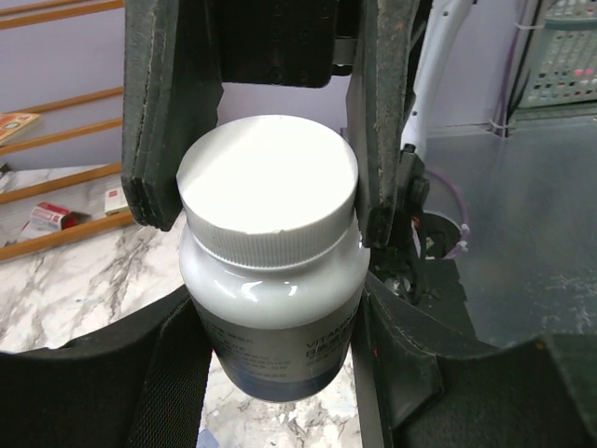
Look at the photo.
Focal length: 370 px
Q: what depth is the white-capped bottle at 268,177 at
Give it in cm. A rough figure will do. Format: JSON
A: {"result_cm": 7}
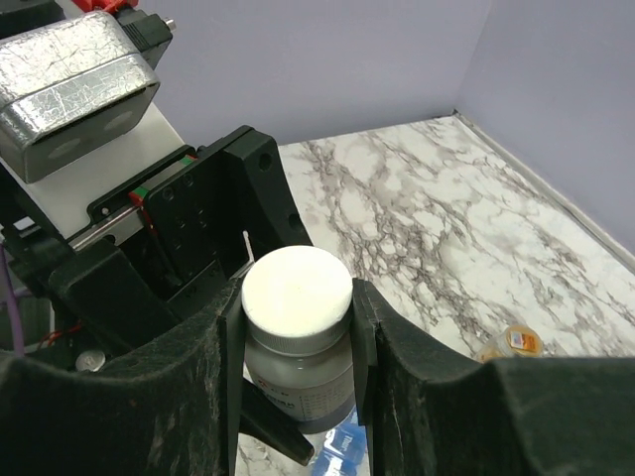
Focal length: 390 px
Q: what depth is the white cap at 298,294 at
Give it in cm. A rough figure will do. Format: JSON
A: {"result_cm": 13}
